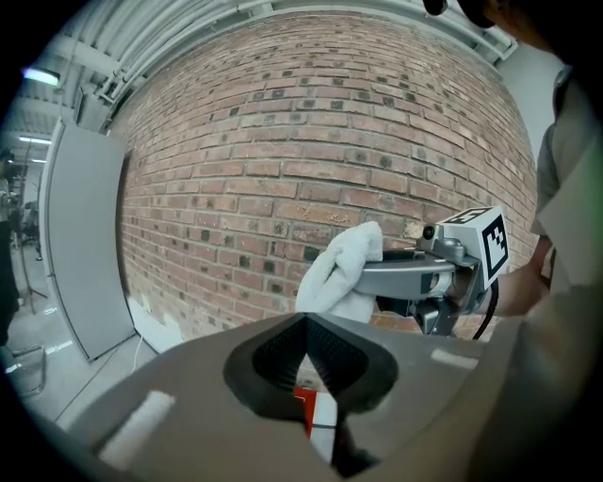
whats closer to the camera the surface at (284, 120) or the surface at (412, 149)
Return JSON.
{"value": "surface at (412, 149)"}
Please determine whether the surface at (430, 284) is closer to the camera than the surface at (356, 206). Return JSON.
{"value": true}
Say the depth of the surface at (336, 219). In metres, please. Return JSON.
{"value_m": 0.377}
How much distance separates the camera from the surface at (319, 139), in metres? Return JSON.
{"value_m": 0.358}
